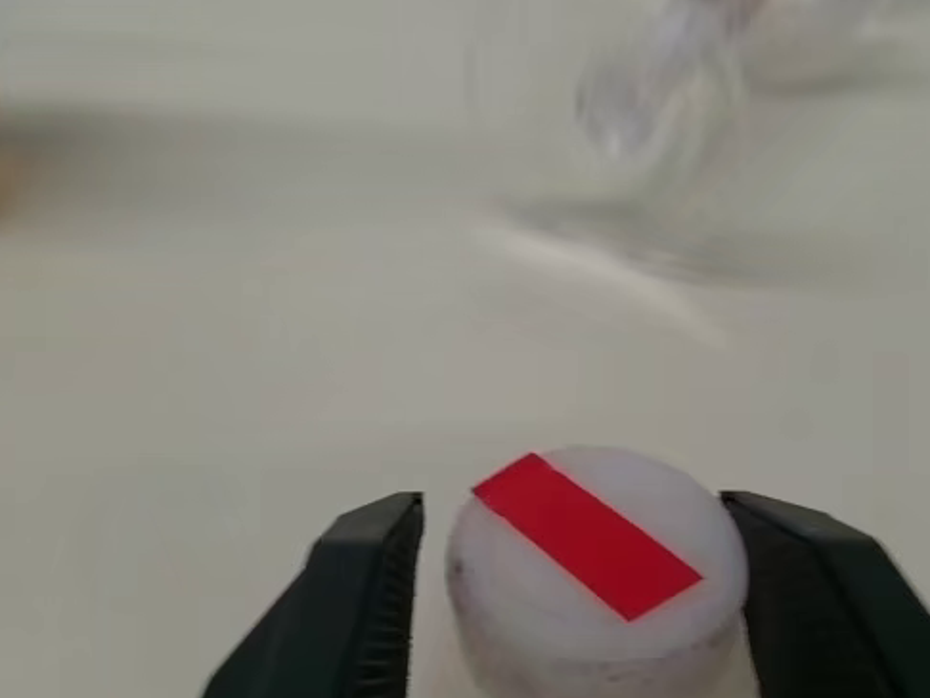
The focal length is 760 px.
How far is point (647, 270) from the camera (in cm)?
18.9
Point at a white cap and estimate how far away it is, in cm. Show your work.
Pixel: (597, 559)
Opposite edges: (448, 584), (747, 584)
Size in pixels = 747 − 448 = 299 px
Physical size ≈ 3.4 cm
Distance from the camera = focal length × physical size / size in pixels = 760 × 3.4 / 299 = 8.6 cm
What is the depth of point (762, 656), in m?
0.09
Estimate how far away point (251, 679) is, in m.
0.06
